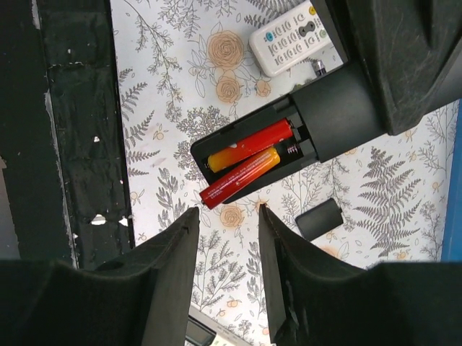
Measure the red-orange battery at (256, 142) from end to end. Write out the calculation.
Real size ≈ 4.3 cm
Opposite edges: (208, 166), (290, 126)
Apparent size = √((290 − 208)² + (166 − 126)²) = 91 px
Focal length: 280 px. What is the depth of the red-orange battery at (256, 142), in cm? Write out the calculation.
Depth = focal length × real size ÷ apparent size = 280 × 4.3 ÷ 91 = 13.2 cm
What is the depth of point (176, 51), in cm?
29.4
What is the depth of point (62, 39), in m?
0.277
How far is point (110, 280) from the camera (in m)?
0.042
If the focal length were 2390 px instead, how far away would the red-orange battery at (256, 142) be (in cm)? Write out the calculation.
Depth = focal length × real size ÷ apparent size = 2390 × 4.3 ÷ 91 = 112.9 cm
